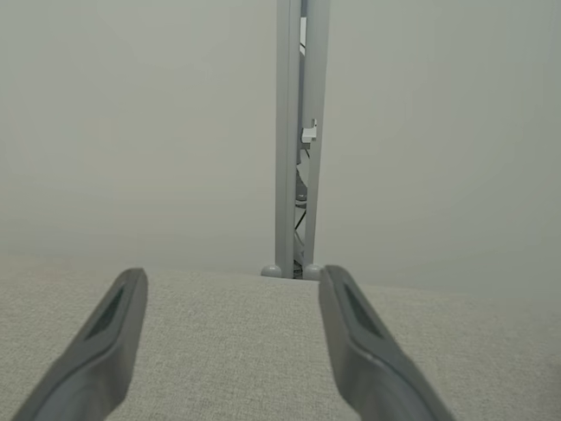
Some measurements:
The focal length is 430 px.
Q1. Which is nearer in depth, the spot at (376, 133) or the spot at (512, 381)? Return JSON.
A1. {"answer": "spot at (512, 381)"}

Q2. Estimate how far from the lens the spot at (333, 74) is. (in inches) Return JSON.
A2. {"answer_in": 26.6}

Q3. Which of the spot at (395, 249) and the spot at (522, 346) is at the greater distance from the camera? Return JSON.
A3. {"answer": "spot at (395, 249)"}

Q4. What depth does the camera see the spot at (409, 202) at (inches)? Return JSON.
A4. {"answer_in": 28.2}

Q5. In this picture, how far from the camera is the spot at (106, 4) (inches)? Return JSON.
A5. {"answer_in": 26.2}

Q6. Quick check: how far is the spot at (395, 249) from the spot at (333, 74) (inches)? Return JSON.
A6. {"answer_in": 11.8}

